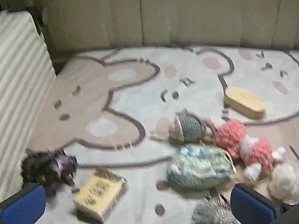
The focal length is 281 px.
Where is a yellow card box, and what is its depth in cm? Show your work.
Position in the image: (99, 191)
Endpoints: (85, 215), (114, 173)
Size in pixels = √((114 − 85)² + (215 − 173)²) = 51 px
Physical size ≈ 7.9 cm
Depth = focal length × physical size ÷ size in pixels = 281 × 7.9 ÷ 51 = 43.5 cm
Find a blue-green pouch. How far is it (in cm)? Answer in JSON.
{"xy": [196, 166], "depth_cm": 42.4}
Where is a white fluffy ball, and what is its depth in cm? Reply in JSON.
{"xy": [287, 180], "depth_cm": 36.7}
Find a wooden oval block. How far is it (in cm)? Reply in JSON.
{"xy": [244, 100], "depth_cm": 52.9}
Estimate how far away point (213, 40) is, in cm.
69.8
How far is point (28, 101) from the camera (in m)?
0.56
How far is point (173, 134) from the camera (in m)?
0.48
